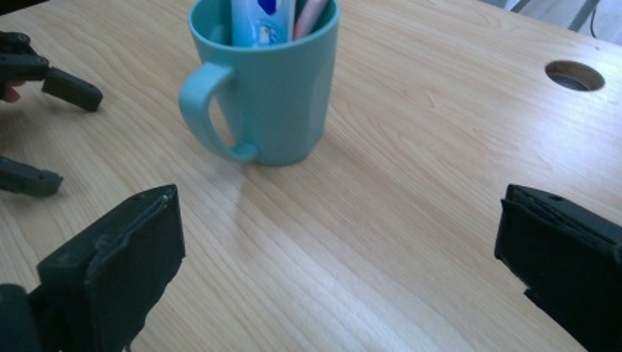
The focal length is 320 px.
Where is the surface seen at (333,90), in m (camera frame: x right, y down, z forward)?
(0.021, -0.078, 0.293)

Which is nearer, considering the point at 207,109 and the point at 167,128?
the point at 207,109

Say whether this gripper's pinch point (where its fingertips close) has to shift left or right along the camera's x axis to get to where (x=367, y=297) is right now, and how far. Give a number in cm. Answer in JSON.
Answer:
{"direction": "right", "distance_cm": 2.4}

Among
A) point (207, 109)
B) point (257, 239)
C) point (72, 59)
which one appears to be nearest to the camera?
point (207, 109)

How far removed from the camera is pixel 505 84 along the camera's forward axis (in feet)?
0.97

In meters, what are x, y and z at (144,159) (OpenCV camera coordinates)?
(-0.129, -0.013, 0.247)

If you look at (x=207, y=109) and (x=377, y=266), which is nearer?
(x=207, y=109)

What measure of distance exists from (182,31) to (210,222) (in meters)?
0.26

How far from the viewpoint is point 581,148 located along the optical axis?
0.807ft

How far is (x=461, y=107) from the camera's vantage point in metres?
0.28

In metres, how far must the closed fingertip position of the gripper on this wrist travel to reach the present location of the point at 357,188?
0.12

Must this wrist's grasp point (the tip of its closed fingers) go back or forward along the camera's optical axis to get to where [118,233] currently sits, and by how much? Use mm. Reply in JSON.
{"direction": "back", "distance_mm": 50}

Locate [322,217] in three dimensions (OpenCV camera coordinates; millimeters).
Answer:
(8, 28, 213)

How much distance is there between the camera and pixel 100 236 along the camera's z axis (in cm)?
6.1

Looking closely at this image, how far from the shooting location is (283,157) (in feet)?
0.75

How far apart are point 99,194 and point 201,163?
0.07 meters

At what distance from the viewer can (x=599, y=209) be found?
21.3cm

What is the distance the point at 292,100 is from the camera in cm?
18.6

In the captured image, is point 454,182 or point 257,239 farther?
point 454,182

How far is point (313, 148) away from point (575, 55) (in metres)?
0.29

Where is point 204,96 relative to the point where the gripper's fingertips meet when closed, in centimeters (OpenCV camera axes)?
(-6.0, -4.5, 4.2)

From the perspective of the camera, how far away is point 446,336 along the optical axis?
0.17 m

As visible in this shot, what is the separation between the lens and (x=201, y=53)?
170mm

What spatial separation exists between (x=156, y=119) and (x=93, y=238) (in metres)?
0.24

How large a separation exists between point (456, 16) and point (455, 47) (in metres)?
0.07

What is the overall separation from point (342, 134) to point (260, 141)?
0.249ft

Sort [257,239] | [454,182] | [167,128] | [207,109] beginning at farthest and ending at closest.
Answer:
1. [167,128]
2. [454,182]
3. [257,239]
4. [207,109]
